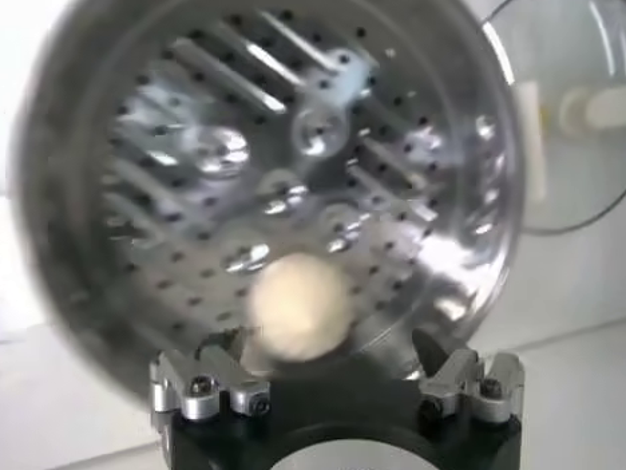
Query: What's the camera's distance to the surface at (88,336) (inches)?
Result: I'd say 9.9 inches.
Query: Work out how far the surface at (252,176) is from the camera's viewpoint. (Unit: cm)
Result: 31.5 centimeters or so.
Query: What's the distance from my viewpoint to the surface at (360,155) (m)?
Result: That's 0.328 meters.
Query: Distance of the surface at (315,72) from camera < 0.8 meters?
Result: Yep
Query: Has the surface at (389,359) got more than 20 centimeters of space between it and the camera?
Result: Yep
